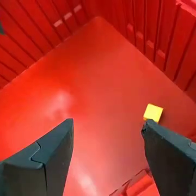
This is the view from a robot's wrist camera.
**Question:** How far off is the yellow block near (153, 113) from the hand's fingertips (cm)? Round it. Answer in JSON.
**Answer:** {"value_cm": 19}

